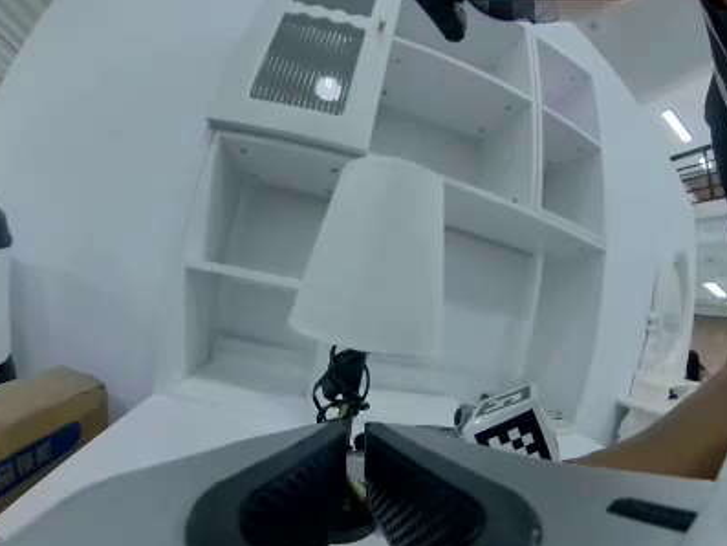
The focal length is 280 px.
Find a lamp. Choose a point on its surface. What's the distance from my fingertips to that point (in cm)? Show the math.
Where the fingertips would meet: at (377, 415), depth ~ 11.0 cm
Lamp: at (370, 262), depth ~ 21.9 cm
Forward = object depth - fingertip depth = 21.9 - 11.0 = 10.9 cm
Right of the fingertips ~ 0.2 cm
Down from the fingertips ~ -7.4 cm
Straight-line distance = sqrt(forward**2 + right**2 + down**2) = sqrt(10.9**2 + 0.2**2 + (-7.4)**2) = 13.2 cm
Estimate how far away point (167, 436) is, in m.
0.318
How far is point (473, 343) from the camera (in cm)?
79.6
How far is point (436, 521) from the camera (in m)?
0.060
